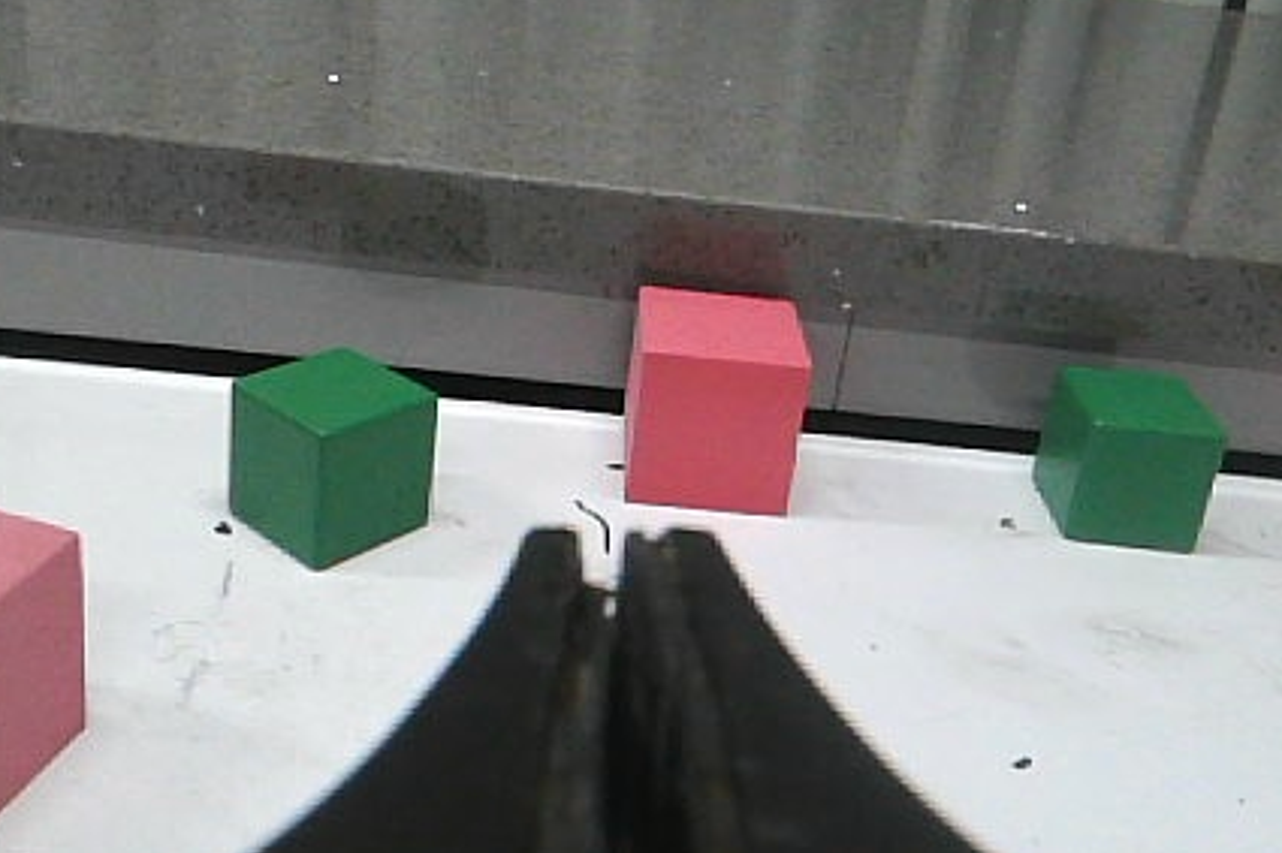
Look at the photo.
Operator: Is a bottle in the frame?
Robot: no
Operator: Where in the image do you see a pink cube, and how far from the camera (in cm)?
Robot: x=716, y=402, 51.3 cm
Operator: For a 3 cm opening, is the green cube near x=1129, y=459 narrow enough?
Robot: no
